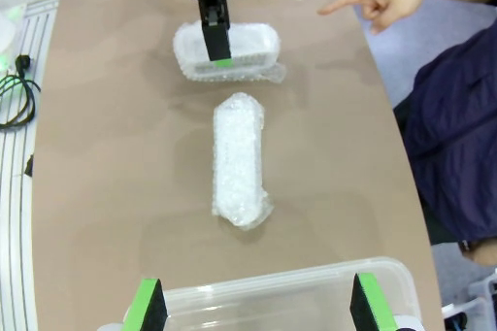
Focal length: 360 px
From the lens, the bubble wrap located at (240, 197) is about 41.3 cm away.
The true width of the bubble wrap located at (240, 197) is 5.8 cm.
